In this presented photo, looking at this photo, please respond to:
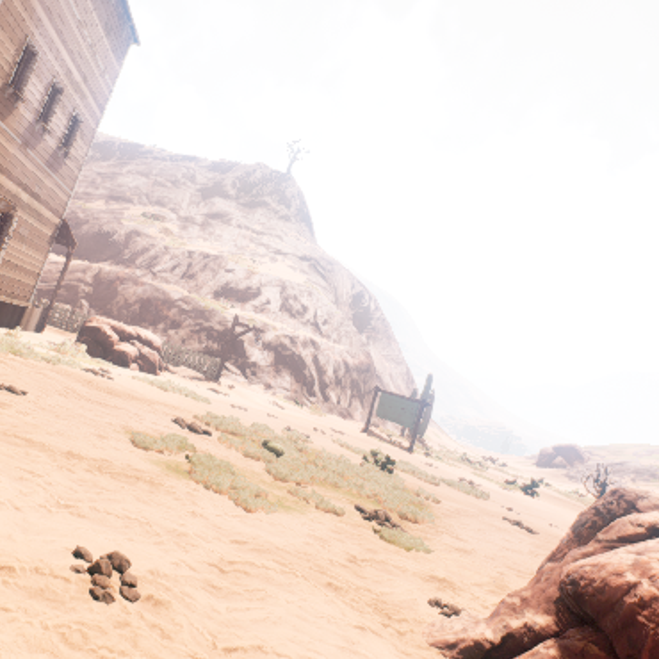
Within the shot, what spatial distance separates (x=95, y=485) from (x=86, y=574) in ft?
6.39

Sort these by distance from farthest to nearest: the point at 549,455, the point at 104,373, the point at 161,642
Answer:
the point at 549,455, the point at 104,373, the point at 161,642

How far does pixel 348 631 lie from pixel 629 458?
187 ft

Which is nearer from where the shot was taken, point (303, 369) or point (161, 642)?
point (161, 642)

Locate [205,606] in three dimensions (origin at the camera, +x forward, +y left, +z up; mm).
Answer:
(3834, 835, -1781)

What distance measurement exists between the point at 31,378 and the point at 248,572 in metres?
6.90

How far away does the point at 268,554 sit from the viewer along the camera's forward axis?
5.36 m

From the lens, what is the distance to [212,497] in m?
6.52

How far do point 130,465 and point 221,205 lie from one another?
46.6 metres

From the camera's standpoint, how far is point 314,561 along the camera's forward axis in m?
5.62

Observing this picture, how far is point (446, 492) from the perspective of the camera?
1469 centimetres

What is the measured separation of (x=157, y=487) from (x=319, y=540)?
184 centimetres

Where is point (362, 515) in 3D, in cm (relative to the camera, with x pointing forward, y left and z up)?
(848, -38, -256)

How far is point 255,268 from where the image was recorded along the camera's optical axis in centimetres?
3580

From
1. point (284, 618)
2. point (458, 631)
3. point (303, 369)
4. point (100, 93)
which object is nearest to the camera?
point (284, 618)

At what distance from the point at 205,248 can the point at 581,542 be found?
34659 mm

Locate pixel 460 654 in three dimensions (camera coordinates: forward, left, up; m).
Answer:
(4.50, -0.87, -2.27)

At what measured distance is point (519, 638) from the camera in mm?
4477

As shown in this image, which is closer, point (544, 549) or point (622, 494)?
point (622, 494)

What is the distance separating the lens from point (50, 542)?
3810 mm

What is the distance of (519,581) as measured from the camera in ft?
26.9

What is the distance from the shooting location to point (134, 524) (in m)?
4.74
